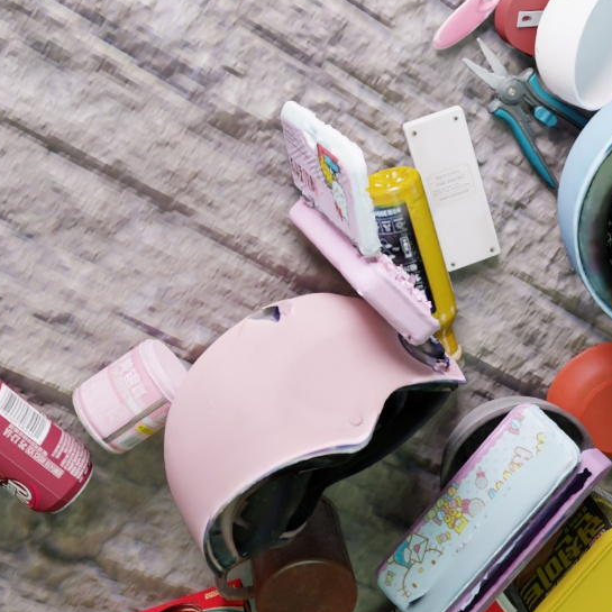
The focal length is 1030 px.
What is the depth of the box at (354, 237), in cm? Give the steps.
Endpoints: (296, 103), (405, 339)
True size ~ 18.9 cm
Size in the image = sqrt((405 - 296)**2 + (339 - 103)**2) = 260 px
Distance = focal length * true size / size in the image = 1030 * 18.9 / 260 = 74.9 cm
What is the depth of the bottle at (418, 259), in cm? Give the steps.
Endpoints: (400, 165), (457, 360)
True size ~ 16.9 cm
Size in the image = sqrt((457 - 400)**2 + (360 - 165)**2) = 203 px
Distance = focal length * true size / size in the image = 1030 * 16.9 / 203 = 85.7 cm
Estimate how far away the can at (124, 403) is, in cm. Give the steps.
Endpoints: (86, 431), (186, 363)
True size ~ 9.8 cm
Size in the image = sqrt((186 - 86)**2 + (431 - 363)**2) = 121 px
Distance = focal length * true size / size in the image = 1030 * 9.8 / 121 = 83.4 cm
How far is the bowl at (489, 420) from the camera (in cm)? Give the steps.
Endpoints: (439, 476), (591, 438)
True size ~ 14.3 cm
Size in the image = sqrt((591 - 439)**2 + (476 - 438)**2) = 157 px
Distance = focal length * true size / size in the image = 1030 * 14.3 / 157 = 93.8 cm
